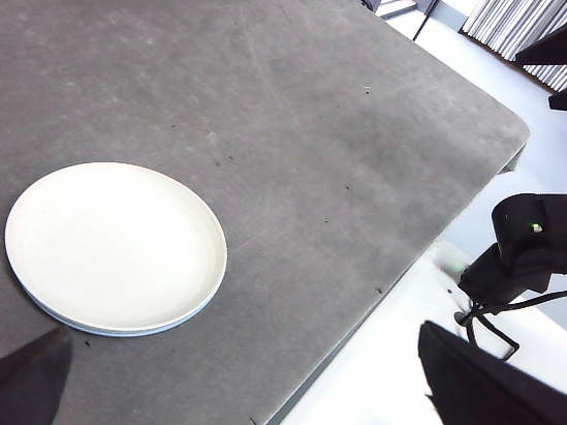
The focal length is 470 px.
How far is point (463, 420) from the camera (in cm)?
10.1
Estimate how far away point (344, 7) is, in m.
1.018
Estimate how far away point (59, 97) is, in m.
0.592
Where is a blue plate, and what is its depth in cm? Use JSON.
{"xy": [131, 331], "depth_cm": 41.2}
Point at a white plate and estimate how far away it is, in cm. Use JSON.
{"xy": [115, 246], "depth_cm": 47.7}
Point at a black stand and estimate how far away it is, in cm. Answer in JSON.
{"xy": [518, 248], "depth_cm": 49.1}
